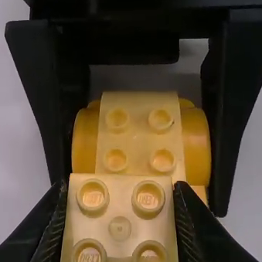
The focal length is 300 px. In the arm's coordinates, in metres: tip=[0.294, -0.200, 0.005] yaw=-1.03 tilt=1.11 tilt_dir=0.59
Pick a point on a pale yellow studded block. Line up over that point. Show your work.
Pale yellow studded block: pixel (121, 228)
Spot straight below the gripper: (115, 200)
Gap right in the picture ~ 0.002 m
Gap up in the picture ~ -0.009 m
Picture right, in the arm's axes = (cos(yaw), sin(yaw)) = (cos(-1.03), sin(-1.03)) = (0.515, -0.857)
Picture up, in the arm's axes = (-sin(yaw), cos(yaw)) = (0.857, 0.515)
Move = gap right * picture right + gap up * picture up = 0.002 * (0.515, -0.857) + (-0.009) * (0.857, 0.515) = (-0.007, -0.006) m
New position = tip + move = (0.294, -0.200) + (-0.007, -0.006) = (0.287, -0.206) m
Distance to move = sqrt((-0.007)**2 + (-0.006)**2) = 0.009 m
Lined up before the move (within 0.02 m)? 0.009 < 0.02, so yes
